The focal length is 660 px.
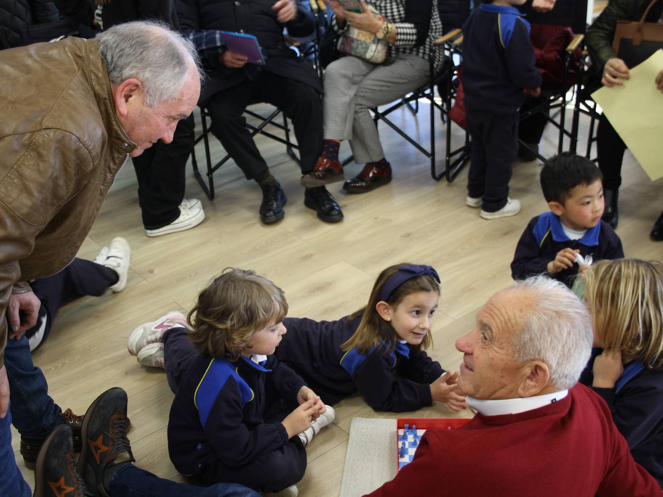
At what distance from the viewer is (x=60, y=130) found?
1.22m

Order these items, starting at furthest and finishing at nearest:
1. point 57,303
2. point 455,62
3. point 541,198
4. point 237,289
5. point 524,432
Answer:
point 455,62, point 541,198, point 57,303, point 237,289, point 524,432

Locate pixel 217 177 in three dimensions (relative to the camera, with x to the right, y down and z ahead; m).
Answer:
(-0.68, -0.43, 3.94)

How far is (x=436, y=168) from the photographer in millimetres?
3848

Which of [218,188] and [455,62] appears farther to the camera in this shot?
[455,62]

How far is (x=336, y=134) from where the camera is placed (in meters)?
3.46

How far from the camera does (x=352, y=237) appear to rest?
3.16 m

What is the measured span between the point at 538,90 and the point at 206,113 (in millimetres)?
1640

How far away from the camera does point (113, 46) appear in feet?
4.50

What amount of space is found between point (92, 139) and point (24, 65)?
0.22m

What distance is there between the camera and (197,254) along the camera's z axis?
310 cm

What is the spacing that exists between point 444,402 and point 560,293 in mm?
918

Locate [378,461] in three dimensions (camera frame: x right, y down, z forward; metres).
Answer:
(0.13, 0.60, 1.89)

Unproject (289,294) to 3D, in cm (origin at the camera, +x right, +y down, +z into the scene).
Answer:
(-17, 19, 271)

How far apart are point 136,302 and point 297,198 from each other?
1.18m

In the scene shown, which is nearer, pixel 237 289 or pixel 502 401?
pixel 502 401

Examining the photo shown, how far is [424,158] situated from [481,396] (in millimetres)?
2879

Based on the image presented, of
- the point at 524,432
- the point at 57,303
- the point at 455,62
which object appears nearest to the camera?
the point at 524,432

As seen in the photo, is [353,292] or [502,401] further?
[353,292]

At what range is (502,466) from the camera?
113 cm

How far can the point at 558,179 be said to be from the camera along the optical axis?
2258 mm

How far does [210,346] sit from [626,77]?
221 centimetres

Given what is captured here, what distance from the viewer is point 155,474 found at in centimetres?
190
